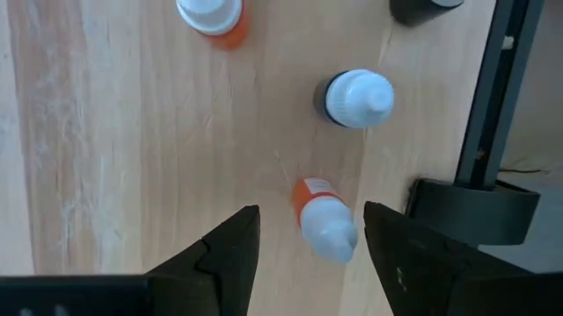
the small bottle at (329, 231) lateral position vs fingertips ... right by 0.4 centimeters
